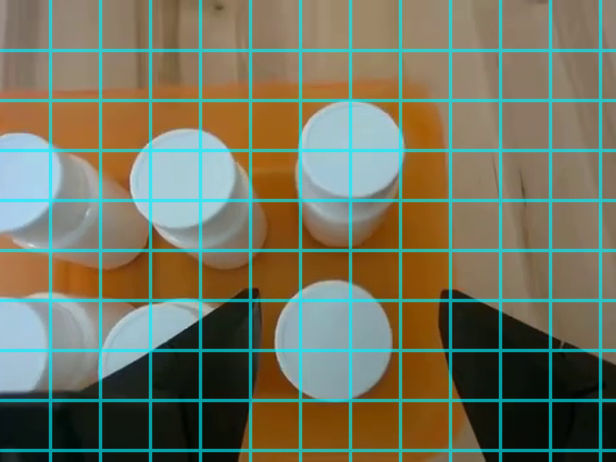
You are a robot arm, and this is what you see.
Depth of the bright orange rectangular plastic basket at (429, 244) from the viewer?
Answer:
208 mm
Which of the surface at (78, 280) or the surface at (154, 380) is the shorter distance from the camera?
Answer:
the surface at (154, 380)
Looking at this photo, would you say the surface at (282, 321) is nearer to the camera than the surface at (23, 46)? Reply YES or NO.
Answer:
YES
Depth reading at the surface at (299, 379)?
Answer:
132 mm
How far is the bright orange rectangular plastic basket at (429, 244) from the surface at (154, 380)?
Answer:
169 mm
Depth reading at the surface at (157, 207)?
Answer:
137 mm
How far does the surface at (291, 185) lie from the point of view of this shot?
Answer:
215 mm
